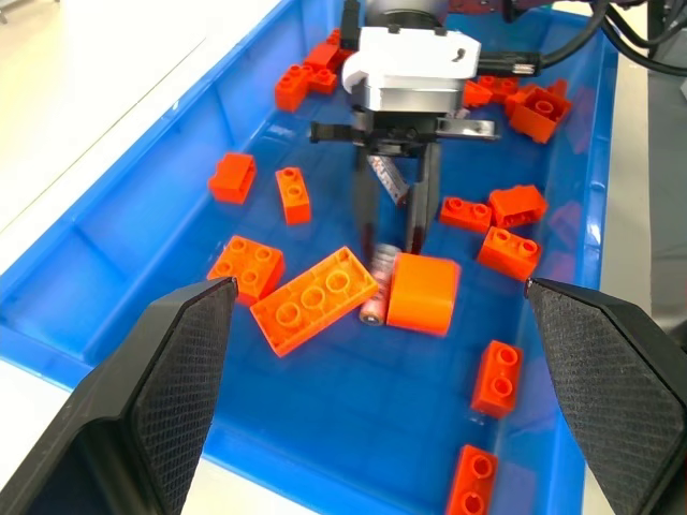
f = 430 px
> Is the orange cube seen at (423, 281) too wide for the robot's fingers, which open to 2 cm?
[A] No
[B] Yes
B
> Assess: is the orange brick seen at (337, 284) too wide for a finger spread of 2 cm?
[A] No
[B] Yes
B
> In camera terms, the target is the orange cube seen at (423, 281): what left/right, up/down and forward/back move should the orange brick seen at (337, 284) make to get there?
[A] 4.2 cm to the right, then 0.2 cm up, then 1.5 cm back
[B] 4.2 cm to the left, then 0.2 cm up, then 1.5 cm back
A
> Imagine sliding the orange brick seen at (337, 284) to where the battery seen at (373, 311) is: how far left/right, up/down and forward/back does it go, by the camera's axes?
1.8 cm to the right, then 1.3 cm down, then 0.4 cm back.
